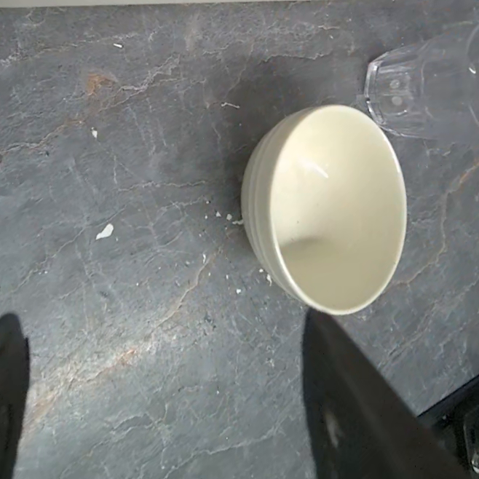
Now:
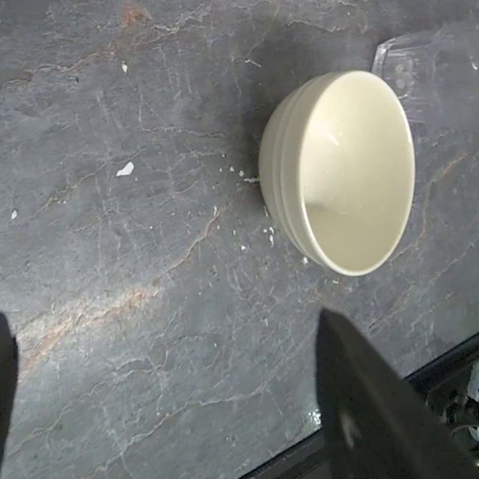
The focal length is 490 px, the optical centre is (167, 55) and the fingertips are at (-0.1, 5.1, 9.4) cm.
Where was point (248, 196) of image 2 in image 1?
[238, 239]
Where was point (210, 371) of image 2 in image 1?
[214, 419]
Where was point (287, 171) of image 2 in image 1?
[262, 215]
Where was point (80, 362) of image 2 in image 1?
[76, 425]
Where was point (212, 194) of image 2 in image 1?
[200, 242]
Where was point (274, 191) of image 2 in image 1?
[255, 235]
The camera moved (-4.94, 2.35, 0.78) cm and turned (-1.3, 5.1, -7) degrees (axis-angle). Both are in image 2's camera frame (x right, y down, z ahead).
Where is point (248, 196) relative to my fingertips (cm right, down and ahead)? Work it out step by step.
Same point in image 1: (238, 239)
Lens distortion: small
With the camera's turn undone = (238, 239) rotated by (1.3, -5.1, 7) degrees = (172, 230)
Disparity in x = 172 - 248 = -76 px
Pixels from centre = 172 - 167 = 5 px
Depth = (focal length × move right - pixels from centre × move ahead) / disparity = (490 × (-4.94) - 5 × 0.78) / (-76) = (-2420.6 - 3.9) / (-76) = -2424.5 / (-76) = 31.9 cm
Right of the camera ≈ 5.3 cm
Down from the camera ≈ 8.6 cm
Offset = (right, down, depth) - fingertips = (5.3, 8.6, 31.9) - (-0.1, 5.1, 9.4) = (5.4, 3.5, 22.5) cm
Between the fingers? no
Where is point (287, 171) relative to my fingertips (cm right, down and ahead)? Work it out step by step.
Same point in image 1: (262, 215)
Lens distortion: small
With the camera's turn undone = (262, 215) rotated by (1.3, -5.1, 7) degrees = (198, 209)
Disparity in x = 198 - 287 = -89 px
Pixels from centre = 198 - 167 = 31 px
Depth = (focal length × move right - pixels from centre × move ahead) / disparity = (490 × (-4.94) - 31 × 0.78) / (-89) = (-2420.6 - 24.18) / (-89) = -2444.78 / (-89) = 27.5 cm
Right of the camera ≈ 6.7 cm
Down from the camera ≈ 6.0 cm
Offset = (right, down, depth) - fingertips = (6.7, 6.0, 27.5) - (-0.1, 5.1, 9.4) = (6.8, 0.9, 18.1) cm
Between the fingers? no
